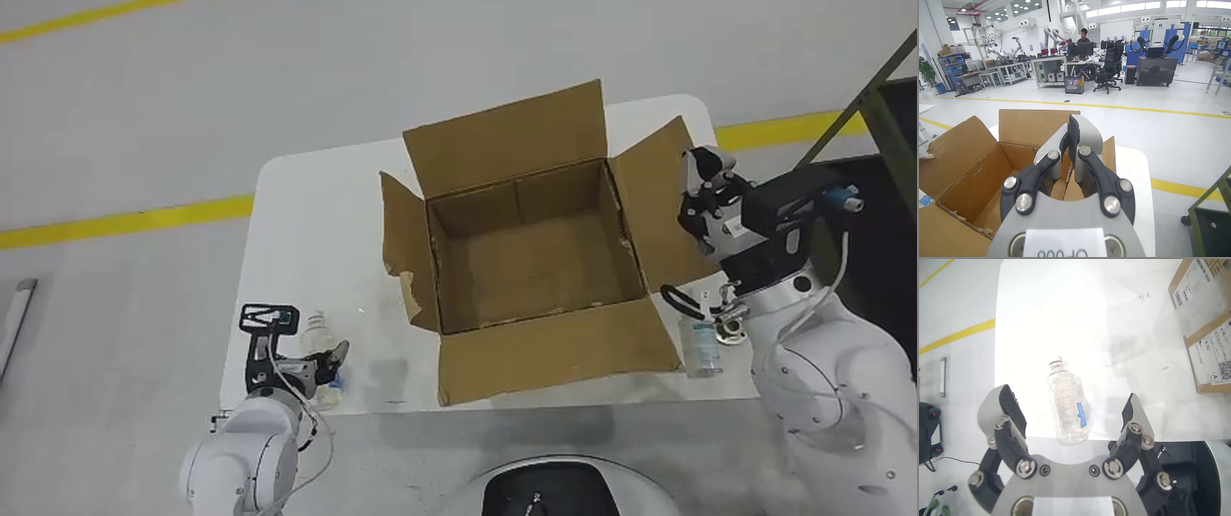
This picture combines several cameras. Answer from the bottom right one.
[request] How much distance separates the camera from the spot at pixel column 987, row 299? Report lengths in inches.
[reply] 45.5 in
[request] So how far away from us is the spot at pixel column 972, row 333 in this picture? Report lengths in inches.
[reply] 46.8 in
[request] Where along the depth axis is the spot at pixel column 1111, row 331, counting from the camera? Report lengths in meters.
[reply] 0.263 m
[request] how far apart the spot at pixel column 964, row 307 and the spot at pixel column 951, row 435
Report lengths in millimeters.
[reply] 1485 mm
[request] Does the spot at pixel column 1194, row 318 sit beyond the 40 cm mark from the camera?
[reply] no
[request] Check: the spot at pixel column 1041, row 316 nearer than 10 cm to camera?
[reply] no
